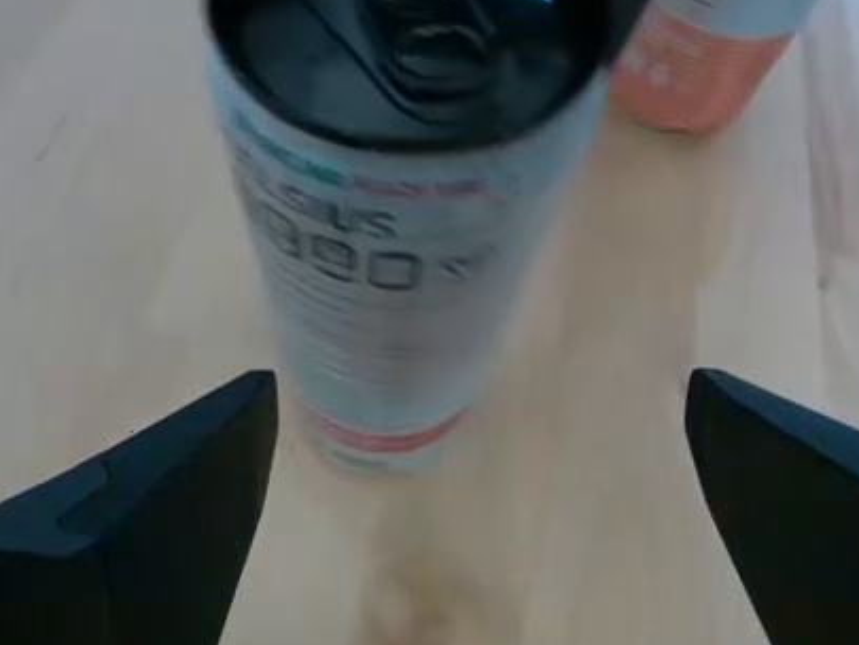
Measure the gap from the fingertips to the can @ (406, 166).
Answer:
0.041 metres from the fingertips.
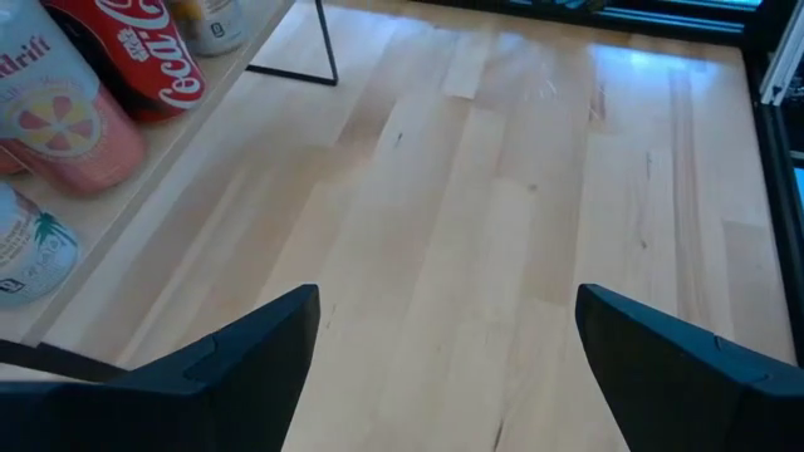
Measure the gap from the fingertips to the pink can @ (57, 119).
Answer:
0.241 metres from the fingertips.
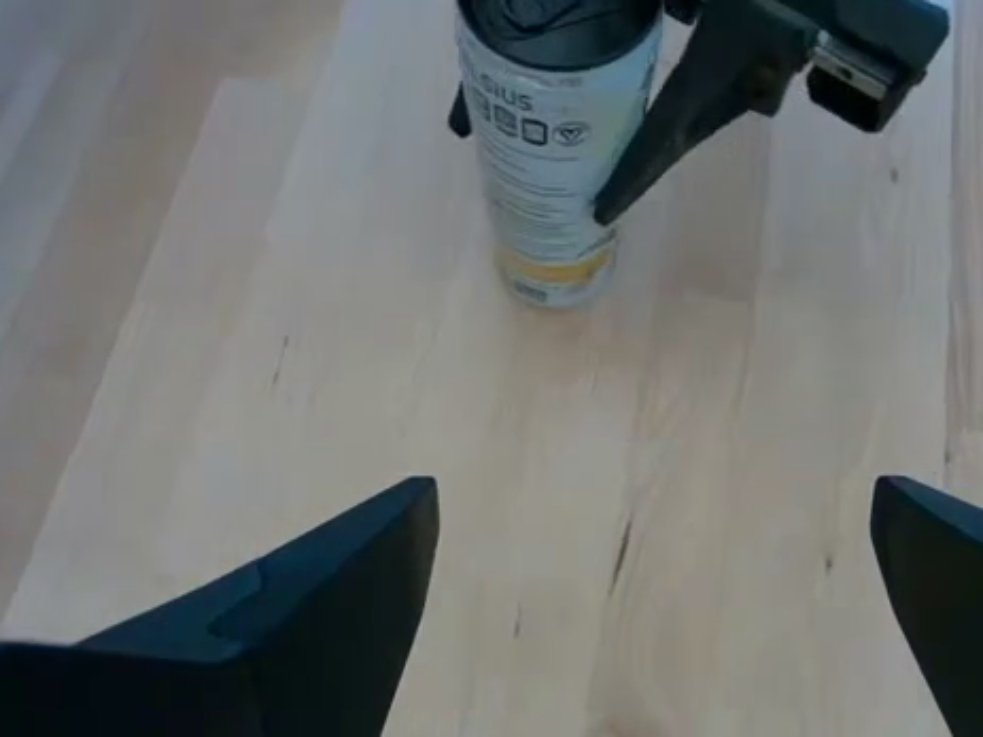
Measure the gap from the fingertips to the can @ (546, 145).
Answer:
0.132 metres from the fingertips.
